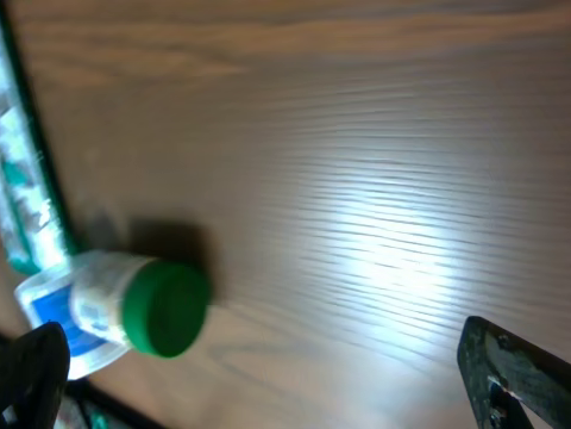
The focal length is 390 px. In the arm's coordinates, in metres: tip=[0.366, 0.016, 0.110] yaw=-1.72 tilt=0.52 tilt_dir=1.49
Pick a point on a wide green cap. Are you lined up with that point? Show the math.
Wide green cap: pixel (167, 297)
Going straight down, the gripper lands at: (382, 188)
Gap right in the picture ≈ -0.122 m
Gap up in the picture ≈ -0.093 m
Picture right, in the arm's axes = (cos(yaw), sin(yaw)) = (cos(-1.72), sin(-1.72)) = (-0.149, -0.989)
Picture up, in the arm's axes = (-sin(yaw), cos(yaw)) = (0.989, -0.149)
Move = gap right × picture right + gap up × picture up = -0.122 × (-0.149, -0.989) + (-0.093) × (0.989, -0.149) = (-0.074, 0.135) m
New position = tip + move = (0.366, 0.016) + (-0.074, 0.135) = (0.292, 0.151) m
Distance to move = √((-0.074)² + 0.135²) = 0.154 m
Lined up (within 0.02 m)? 0.154 ≥ 0.02, so no
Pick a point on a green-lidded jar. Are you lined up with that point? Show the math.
Green-lidded jar: pixel (139, 296)
Going straight down, the gripper lands at: (382, 188)
Gap right in the picture ≈ -0.133 m
Gap up in the picture ≈ -0.088 m
Picture right, in the arm's axes = (cos(yaw), sin(yaw)) = (cos(-1.72), sin(-1.72)) = (-0.149, -0.989)
Picture up, in the arm's axes = (-sin(yaw), cos(yaw)) = (0.989, -0.149)
Move = gap right × picture right + gap up × picture up = -0.133 × (-0.149, -0.989) + (-0.088) × (0.989, -0.149) = (-0.067, 0.145) m
New position = tip + move = (0.366, 0.016) + (-0.067, 0.145) = (0.299, 0.161) m
Distance to move = √((-0.067)² + 0.145²) = 0.160 m
Lined up (within 0.02 m)? 0.160 ≥ 0.02, so no
